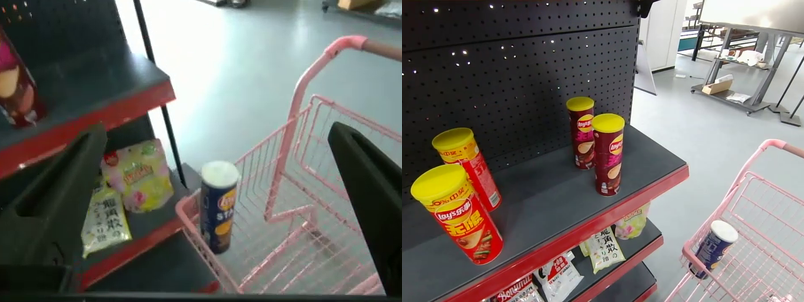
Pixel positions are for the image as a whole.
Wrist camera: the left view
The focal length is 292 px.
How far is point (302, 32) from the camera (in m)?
2.81
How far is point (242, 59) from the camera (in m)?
2.57
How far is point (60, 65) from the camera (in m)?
0.70
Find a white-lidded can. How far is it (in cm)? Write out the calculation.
Position in the image: (218, 204)
Opposite edges: (199, 206), (233, 207)
Size in pixels = sqrt((233 - 199)**2 + (207 - 206)**2) = 34 px
Actual size ~ 6.6 cm
Depth = focal length * actual size / size in pixels = 292 * 6.6 / 34 = 56.7 cm
